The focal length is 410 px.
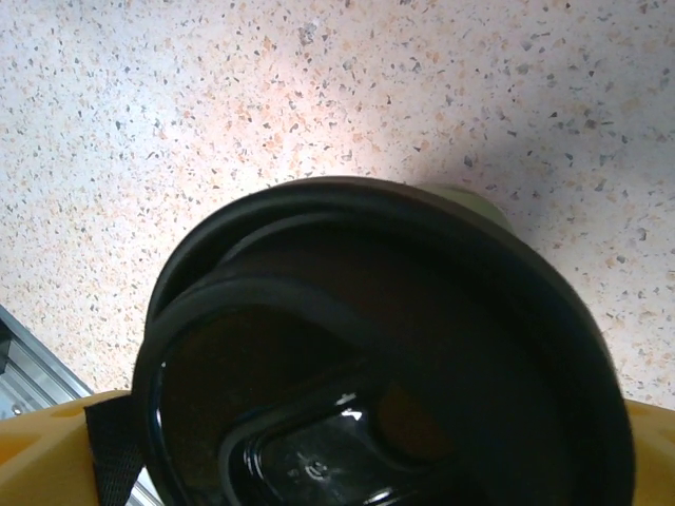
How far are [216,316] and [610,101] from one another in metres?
0.140

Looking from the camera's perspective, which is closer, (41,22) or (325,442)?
(325,442)

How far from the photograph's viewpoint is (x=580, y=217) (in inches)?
5.74

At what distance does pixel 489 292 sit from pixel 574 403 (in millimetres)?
21

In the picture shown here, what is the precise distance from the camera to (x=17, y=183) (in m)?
0.261

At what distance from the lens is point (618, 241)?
0.144 metres

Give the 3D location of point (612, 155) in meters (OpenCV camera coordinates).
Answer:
(0.091, -0.034, 0.137)

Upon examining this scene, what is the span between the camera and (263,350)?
7.2 cm

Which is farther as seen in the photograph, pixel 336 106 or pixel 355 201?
pixel 336 106

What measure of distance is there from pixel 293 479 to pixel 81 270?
9.41 inches

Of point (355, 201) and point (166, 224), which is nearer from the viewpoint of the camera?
point (355, 201)

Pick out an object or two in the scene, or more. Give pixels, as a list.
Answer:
- lid [380, 369]

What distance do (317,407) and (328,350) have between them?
0.043ft

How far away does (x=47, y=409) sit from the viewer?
0.080 m

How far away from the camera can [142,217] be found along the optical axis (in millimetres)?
228

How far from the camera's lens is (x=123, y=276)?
24.7 cm

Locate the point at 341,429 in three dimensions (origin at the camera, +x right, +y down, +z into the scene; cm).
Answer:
(0.0, 3.1, 7.3)

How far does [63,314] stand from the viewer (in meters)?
0.283
